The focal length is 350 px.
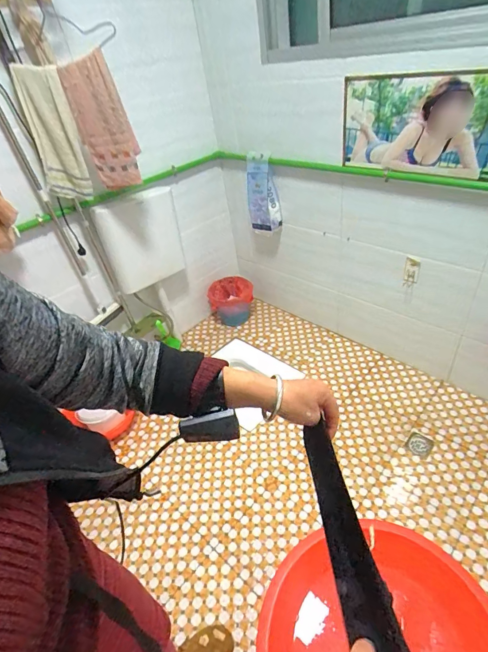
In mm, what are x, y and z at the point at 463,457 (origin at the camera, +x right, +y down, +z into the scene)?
(845, 507, 1297)

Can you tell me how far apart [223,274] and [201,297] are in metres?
0.193

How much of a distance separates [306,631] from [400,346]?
1208 mm

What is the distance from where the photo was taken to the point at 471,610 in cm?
87.2

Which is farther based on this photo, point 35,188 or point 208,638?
point 35,188

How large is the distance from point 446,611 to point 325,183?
1.509 meters

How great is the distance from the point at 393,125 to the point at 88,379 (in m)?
1.324

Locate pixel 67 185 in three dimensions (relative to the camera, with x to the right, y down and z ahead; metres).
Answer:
(-0.650, -0.518, 1.364)

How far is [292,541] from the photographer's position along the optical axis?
1.167 m

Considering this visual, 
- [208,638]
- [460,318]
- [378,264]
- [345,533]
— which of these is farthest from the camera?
[378,264]

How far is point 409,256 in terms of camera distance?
4.589 ft

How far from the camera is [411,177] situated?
48.08 inches

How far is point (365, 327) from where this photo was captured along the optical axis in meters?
1.798

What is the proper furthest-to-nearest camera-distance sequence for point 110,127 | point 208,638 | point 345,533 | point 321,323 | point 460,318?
point 321,323
point 460,318
point 110,127
point 208,638
point 345,533

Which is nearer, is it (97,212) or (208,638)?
(208,638)

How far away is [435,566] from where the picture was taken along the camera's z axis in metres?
0.957

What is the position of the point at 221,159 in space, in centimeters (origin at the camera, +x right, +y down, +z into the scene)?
(-10.9, -87.0, 188.9)

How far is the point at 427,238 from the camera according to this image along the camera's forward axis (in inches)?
52.11

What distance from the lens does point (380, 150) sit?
4.148 ft

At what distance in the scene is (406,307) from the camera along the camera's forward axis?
158.4cm

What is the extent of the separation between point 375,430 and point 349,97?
127.7cm

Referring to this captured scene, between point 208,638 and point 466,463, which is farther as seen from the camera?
point 466,463

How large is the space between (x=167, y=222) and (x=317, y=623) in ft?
5.351
